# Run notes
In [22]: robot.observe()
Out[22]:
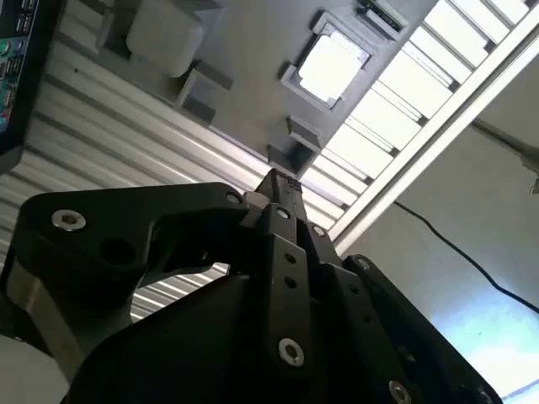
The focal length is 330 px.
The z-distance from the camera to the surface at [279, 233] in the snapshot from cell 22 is 10.1 centimeters.
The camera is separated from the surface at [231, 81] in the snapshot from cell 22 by 29.6 centimeters.
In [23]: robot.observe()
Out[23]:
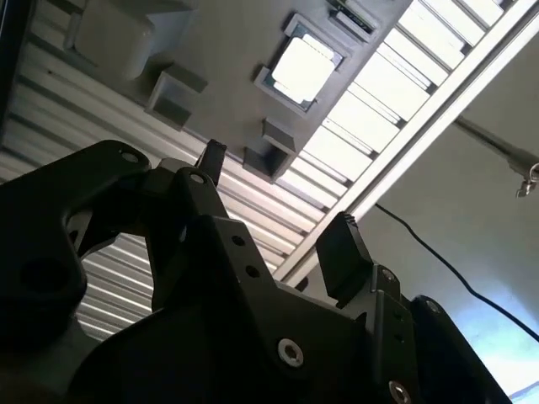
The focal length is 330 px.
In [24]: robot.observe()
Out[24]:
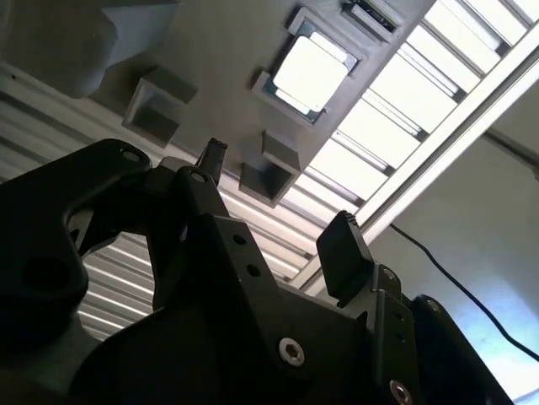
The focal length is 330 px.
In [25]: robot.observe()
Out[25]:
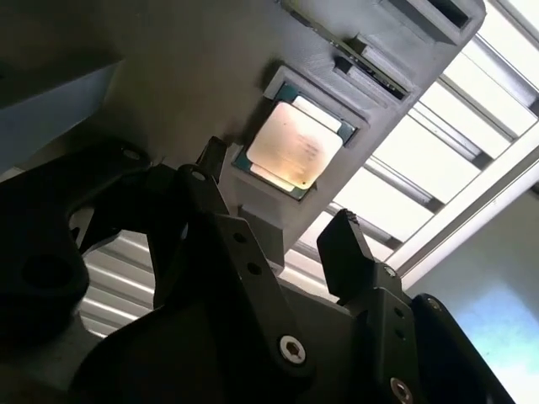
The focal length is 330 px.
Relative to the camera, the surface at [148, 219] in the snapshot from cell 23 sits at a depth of 10.1 centimeters.
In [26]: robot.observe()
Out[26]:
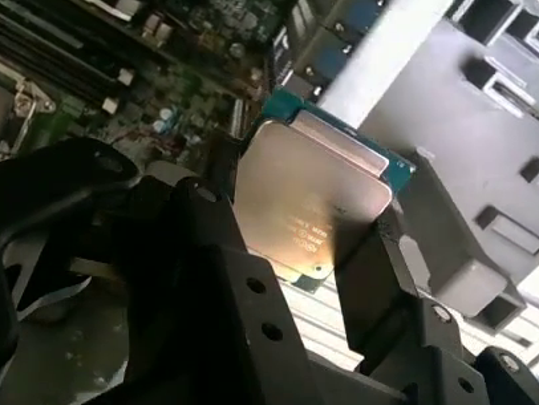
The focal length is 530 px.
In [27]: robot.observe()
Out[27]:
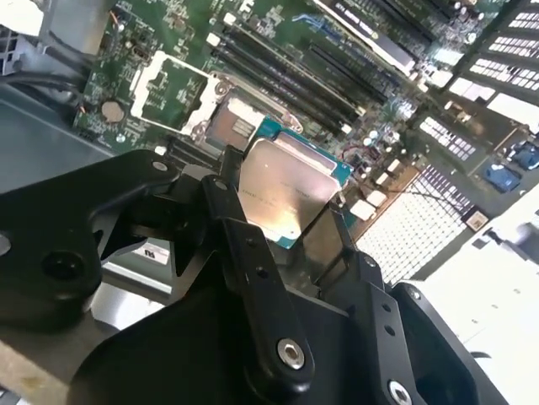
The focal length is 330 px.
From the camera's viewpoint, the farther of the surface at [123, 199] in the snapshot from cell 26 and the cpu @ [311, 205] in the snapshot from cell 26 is the cpu @ [311, 205] in the snapshot from cell 26.
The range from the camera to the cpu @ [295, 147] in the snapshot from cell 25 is 17.8 centimeters.
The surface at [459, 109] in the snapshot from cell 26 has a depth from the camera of 35.5 centimeters.
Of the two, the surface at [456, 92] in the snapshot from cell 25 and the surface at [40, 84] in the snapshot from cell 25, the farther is the surface at [456, 92] in the snapshot from cell 25.
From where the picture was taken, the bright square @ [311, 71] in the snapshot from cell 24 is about 23.0 centimeters away.
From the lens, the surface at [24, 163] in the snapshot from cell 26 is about 9.4 centimeters away.
